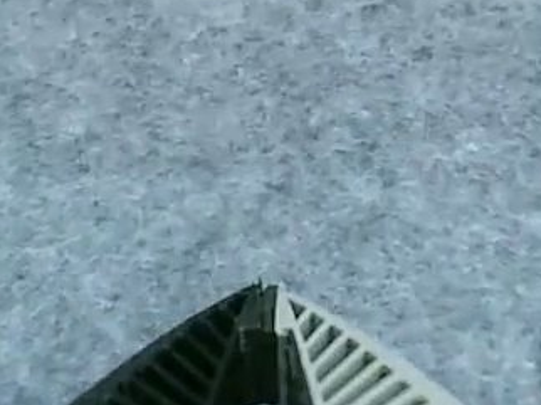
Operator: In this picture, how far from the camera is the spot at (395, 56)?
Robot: About 12.8 cm.
